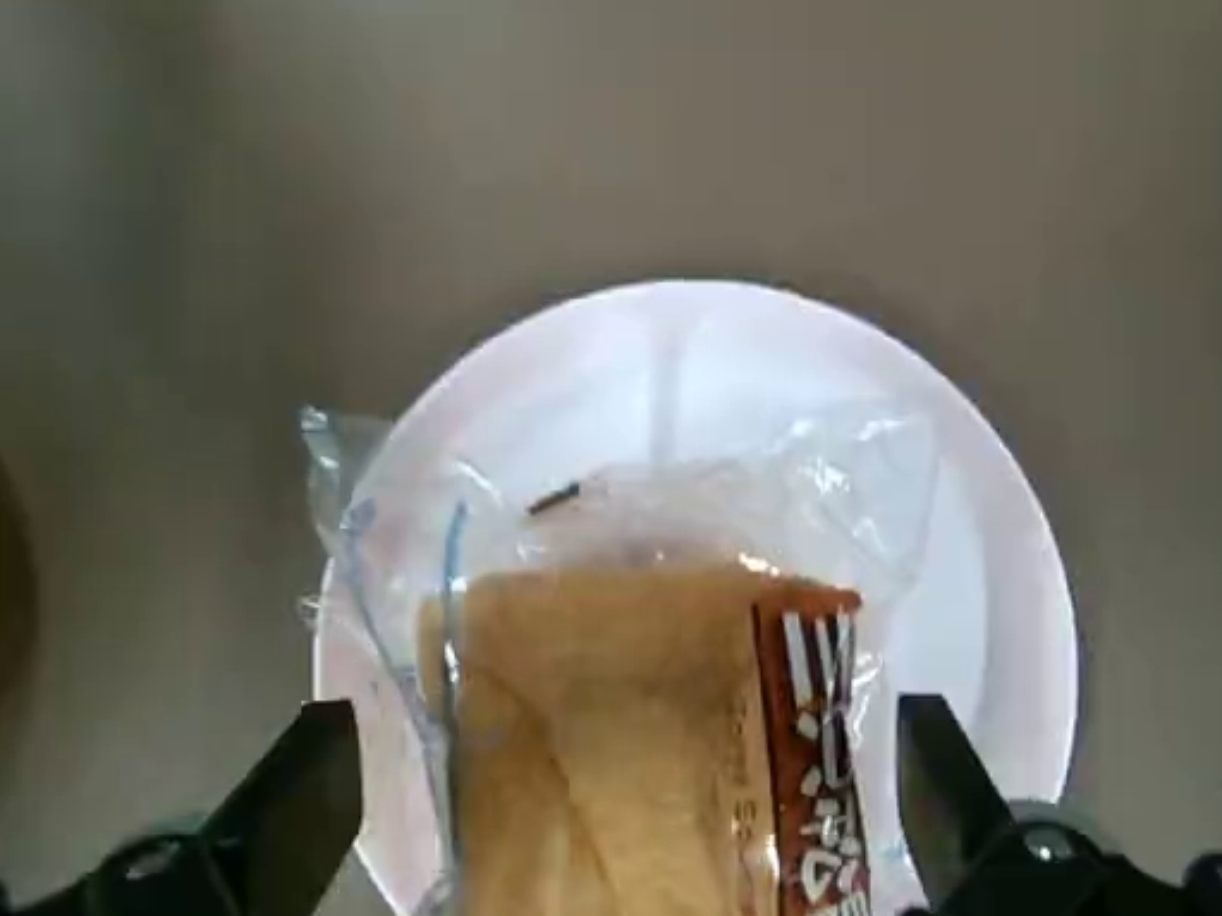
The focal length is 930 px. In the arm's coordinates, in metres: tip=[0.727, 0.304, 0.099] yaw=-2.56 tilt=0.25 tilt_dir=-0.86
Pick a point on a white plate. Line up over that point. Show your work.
White plate: at (972, 544)
Spot straight below the gripper: (636, 703)
Offset right in the image ≈ 0.078 m
Offset up in the image ≈ 0.022 m
Image right, in the arm's axes = (cos(yaw), sin(yaw)) = (cos(-2.56), sin(-2.56)) = (-0.836, -0.549)
Image up, in the arm's axes = (-sin(yaw), cos(yaw)) = (0.549, -0.836)
Move = offset right · image right + offset up · image up = 0.078 · (-0.836, -0.549) + 0.022 · (0.549, -0.836) = (-0.053, -0.061) m
New position = tip + move = (0.727, 0.304) + (-0.053, -0.061) = (0.674, 0.243) m
Distance to move = √((-0.053)² + (-0.061)²) = 0.081 m
Already lined up (within 0.02 m)? 0.081 ≥ 0.02, so no
